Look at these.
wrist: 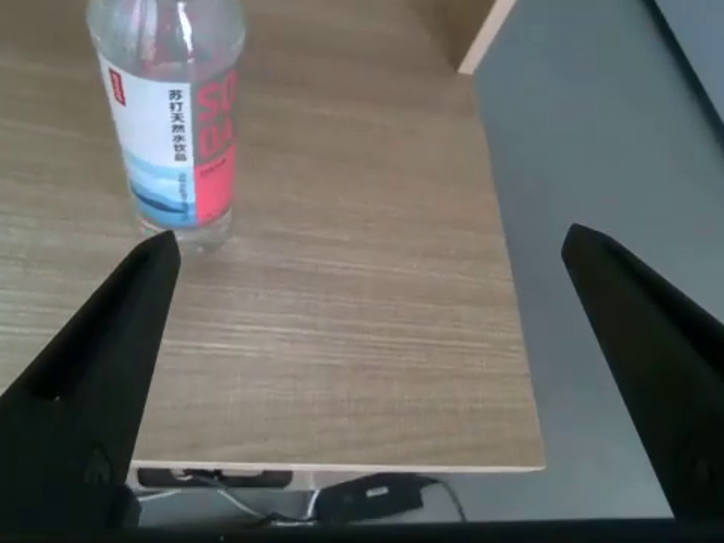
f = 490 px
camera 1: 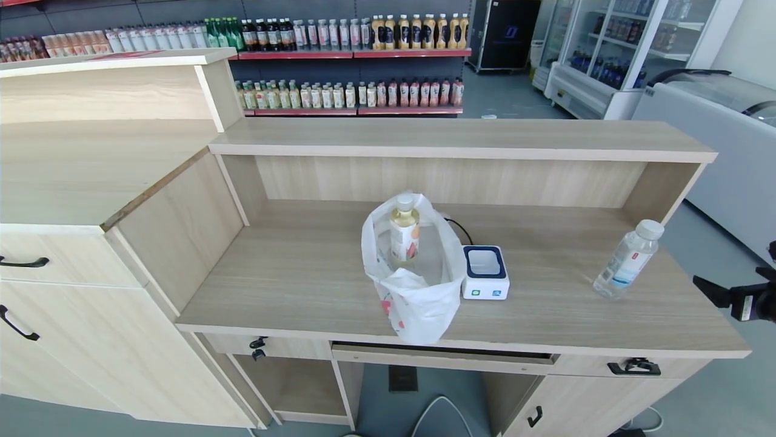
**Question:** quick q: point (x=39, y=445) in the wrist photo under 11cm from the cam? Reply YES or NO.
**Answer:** YES

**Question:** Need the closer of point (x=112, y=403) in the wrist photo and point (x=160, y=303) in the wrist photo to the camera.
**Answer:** point (x=112, y=403) in the wrist photo

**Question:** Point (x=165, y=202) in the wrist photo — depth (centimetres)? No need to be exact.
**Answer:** 24

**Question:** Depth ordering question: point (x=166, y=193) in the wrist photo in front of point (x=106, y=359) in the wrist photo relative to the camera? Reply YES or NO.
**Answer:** NO

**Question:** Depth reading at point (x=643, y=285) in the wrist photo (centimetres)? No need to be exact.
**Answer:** 10

